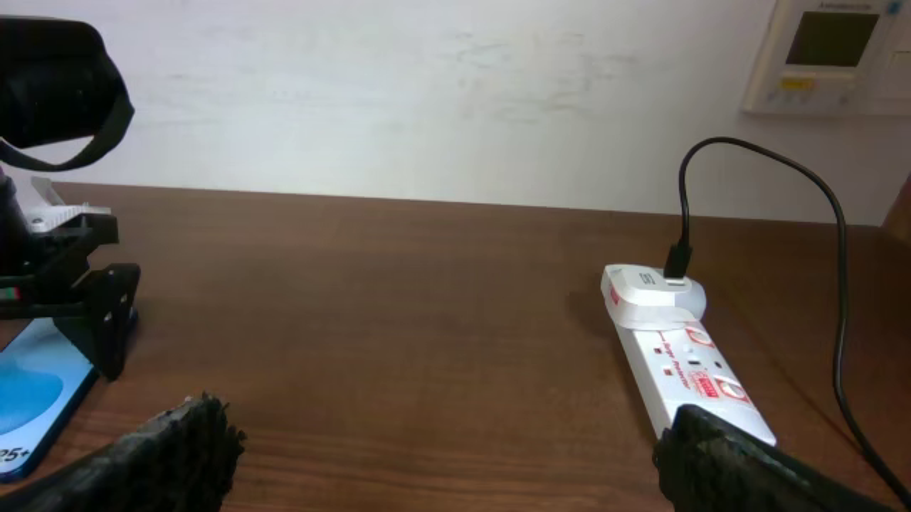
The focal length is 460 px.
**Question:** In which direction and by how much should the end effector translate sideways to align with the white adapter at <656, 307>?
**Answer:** About 15.2 centimeters right, I think.

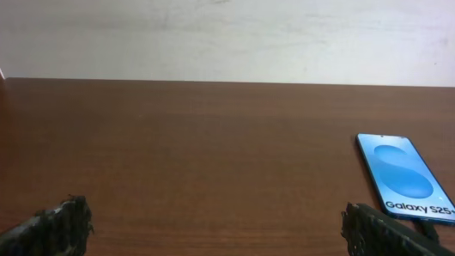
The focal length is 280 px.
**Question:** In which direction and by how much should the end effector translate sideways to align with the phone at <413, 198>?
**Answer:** About 22.0 centimeters right, I think.

